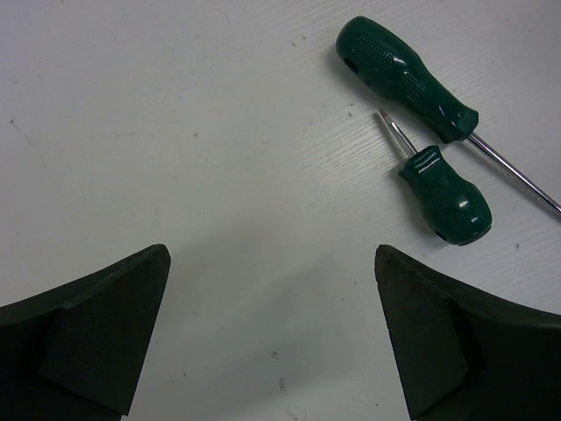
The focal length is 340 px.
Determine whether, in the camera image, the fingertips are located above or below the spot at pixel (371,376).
above

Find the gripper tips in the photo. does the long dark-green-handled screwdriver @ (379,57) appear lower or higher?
higher

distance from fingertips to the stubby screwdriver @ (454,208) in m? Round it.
0.11 metres

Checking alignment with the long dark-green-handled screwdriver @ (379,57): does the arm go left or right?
right

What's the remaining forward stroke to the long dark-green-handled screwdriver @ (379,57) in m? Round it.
0.11 metres

